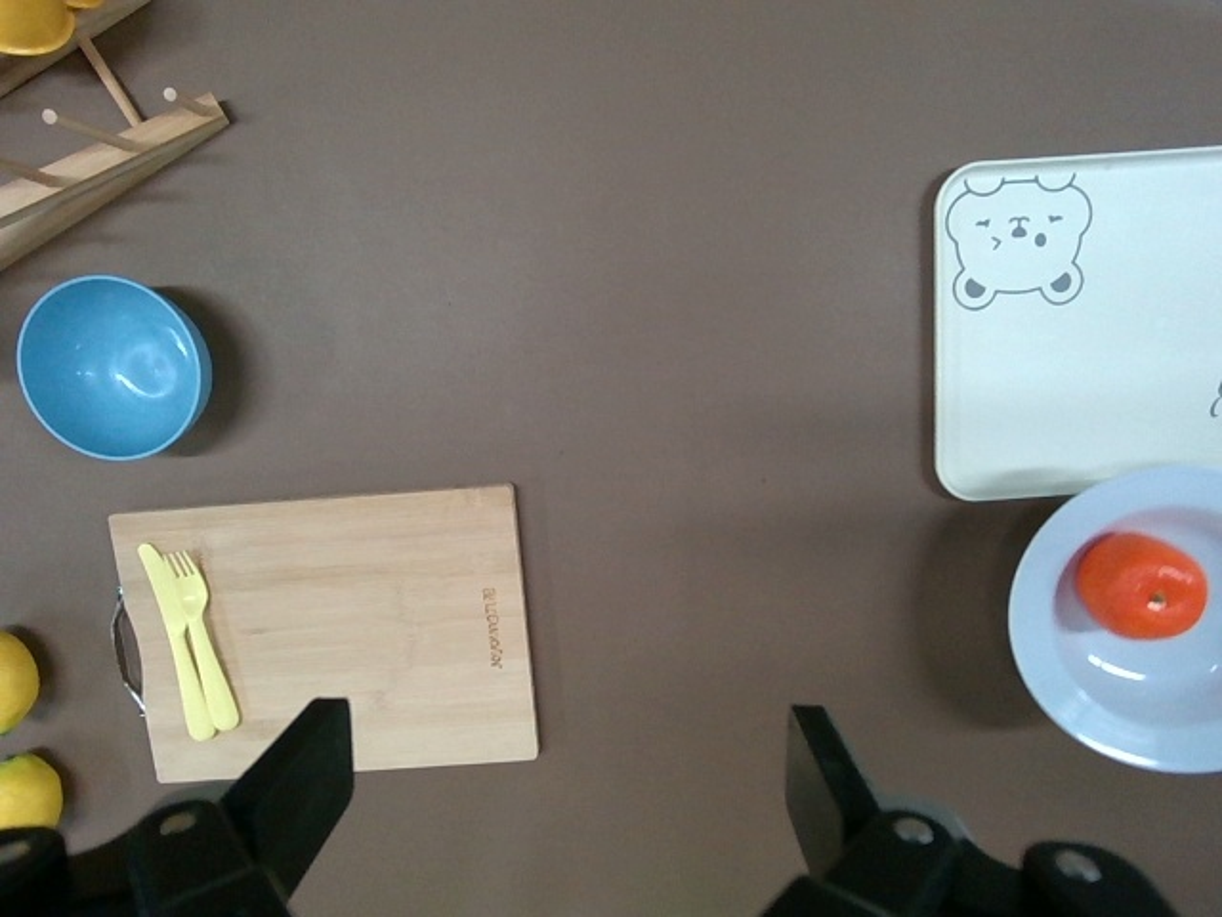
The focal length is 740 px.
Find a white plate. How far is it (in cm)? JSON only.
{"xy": [1135, 698], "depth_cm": 63.5}
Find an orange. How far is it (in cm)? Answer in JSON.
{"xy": [1138, 583], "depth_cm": 56.8}
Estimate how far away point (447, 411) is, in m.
0.599
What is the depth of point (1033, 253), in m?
0.584
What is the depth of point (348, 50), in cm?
55.7
